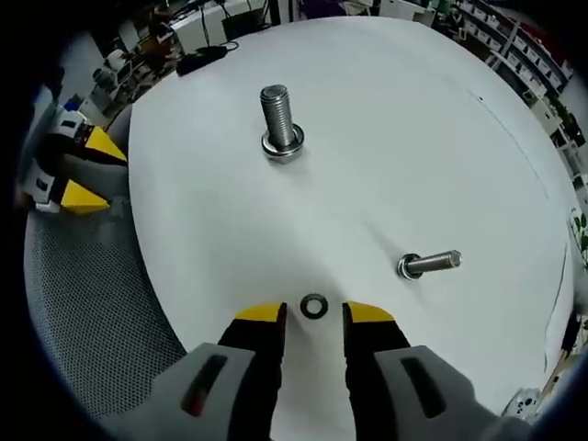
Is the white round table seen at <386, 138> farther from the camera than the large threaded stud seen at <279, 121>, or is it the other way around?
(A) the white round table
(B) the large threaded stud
(A) the white round table
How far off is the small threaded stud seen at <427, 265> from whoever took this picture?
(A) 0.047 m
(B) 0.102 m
(B) 0.102 m
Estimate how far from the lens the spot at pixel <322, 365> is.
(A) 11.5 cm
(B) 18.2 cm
(A) 11.5 cm
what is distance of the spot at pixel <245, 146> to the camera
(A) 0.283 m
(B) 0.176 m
(B) 0.176 m
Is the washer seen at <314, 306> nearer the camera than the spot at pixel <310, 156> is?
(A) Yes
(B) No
(A) Yes
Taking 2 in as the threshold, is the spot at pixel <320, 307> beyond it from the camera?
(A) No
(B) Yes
(B) Yes
